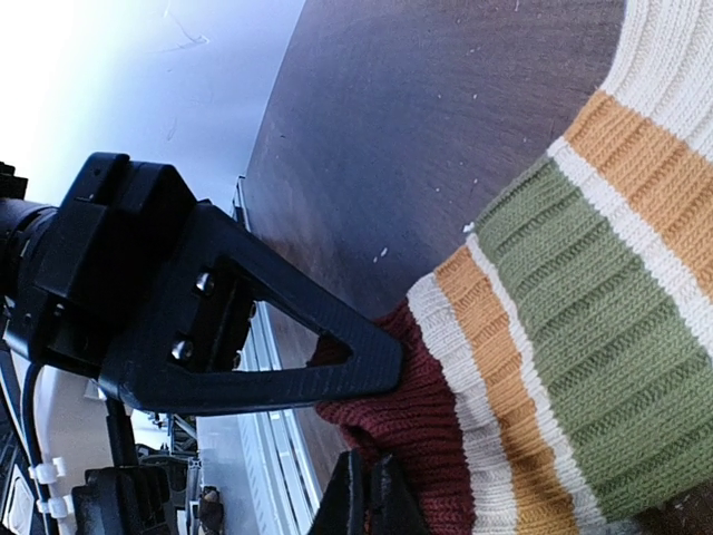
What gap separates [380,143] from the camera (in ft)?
0.586

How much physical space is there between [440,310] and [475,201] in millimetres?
36

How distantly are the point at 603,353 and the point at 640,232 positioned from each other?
0.025 m

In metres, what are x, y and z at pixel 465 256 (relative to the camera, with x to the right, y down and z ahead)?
(0.029, -0.002, 0.103)

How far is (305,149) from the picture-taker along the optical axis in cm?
29.3

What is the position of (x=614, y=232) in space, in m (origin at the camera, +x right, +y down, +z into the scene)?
(0.052, -0.007, 0.066)

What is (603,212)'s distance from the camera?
6.9 centimetres

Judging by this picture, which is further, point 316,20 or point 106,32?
point 106,32

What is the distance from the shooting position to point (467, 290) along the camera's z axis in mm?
100

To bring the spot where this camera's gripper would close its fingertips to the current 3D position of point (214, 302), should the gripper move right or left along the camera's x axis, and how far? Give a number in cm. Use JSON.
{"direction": "left", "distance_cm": 4.7}

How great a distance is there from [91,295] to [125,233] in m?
0.020

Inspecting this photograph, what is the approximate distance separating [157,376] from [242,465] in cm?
28.8

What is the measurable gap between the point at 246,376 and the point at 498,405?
65 millimetres

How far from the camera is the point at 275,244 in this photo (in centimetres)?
32.5

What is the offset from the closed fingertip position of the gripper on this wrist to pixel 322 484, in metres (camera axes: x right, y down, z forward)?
(-0.022, 0.060, 0.083)

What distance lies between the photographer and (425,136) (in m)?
0.144

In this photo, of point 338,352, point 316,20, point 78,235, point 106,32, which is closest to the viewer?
point 78,235

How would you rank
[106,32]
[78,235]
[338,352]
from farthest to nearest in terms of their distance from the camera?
[106,32]
[338,352]
[78,235]

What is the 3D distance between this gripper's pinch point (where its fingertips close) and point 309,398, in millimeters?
25

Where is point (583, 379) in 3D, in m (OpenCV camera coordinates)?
(0.045, 0.023, 0.066)

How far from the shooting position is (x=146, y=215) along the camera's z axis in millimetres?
91

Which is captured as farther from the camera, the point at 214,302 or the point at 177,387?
the point at 214,302

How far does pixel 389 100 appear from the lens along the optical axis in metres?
0.177

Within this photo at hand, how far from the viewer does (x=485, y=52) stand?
0.116 m

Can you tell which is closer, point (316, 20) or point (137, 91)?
point (316, 20)

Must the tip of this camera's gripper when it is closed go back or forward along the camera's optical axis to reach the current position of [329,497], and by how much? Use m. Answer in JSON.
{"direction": "back", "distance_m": 0.024}

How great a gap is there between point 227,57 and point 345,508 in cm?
64.7
